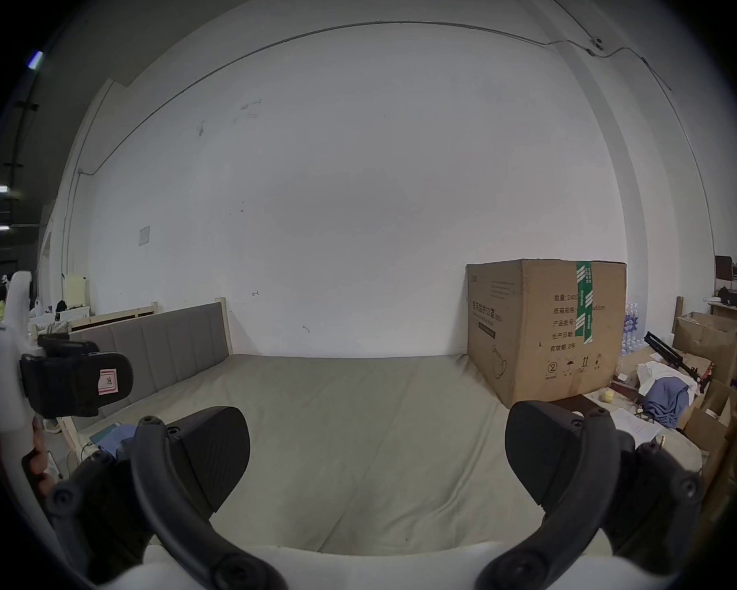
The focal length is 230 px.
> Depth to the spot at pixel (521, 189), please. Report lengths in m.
1.086 m.
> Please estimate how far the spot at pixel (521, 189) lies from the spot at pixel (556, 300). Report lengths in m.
0.886 m.
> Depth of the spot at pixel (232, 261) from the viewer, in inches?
53.6 in.
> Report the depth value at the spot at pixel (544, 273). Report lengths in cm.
56.7 cm.
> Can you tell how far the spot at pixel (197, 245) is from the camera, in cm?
138.9 cm.
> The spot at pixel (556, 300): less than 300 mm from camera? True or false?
False.
